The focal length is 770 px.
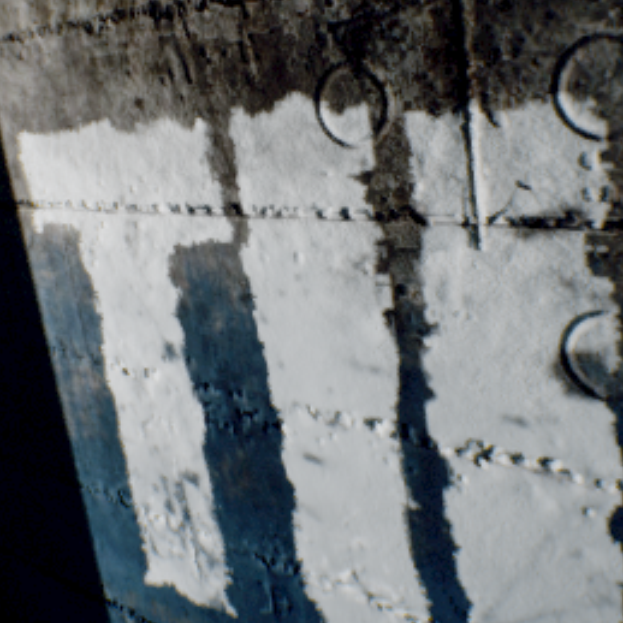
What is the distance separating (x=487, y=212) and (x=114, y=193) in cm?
71

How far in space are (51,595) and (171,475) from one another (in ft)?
2.50

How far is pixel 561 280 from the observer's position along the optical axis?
3.20 ft

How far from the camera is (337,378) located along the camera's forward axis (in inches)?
48.7

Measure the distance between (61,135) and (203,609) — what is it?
40.1 inches

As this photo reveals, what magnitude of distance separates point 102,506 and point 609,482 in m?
1.15

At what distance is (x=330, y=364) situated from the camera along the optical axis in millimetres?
1235

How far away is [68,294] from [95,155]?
34 centimetres

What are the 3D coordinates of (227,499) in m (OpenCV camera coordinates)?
(-0.17, 0.34, 1.51)

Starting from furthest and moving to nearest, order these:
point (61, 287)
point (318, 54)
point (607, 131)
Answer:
point (61, 287) → point (318, 54) → point (607, 131)

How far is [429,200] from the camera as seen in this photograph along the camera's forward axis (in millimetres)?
1030

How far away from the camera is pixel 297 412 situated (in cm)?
132

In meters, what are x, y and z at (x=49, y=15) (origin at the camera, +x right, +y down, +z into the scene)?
(-0.48, -0.54, 1.30)

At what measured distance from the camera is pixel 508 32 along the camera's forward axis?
0.89 m

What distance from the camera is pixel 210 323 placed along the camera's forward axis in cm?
136

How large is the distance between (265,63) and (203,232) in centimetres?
32

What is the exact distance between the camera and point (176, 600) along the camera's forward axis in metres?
1.73

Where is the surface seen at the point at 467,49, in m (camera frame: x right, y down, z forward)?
(0.19, -0.32, 0.92)

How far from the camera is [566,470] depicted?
3.52ft

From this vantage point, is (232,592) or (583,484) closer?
(583,484)

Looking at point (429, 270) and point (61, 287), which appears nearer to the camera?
point (429, 270)

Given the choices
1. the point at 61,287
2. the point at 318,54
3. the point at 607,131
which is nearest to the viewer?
the point at 607,131

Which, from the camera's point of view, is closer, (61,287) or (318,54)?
(318,54)
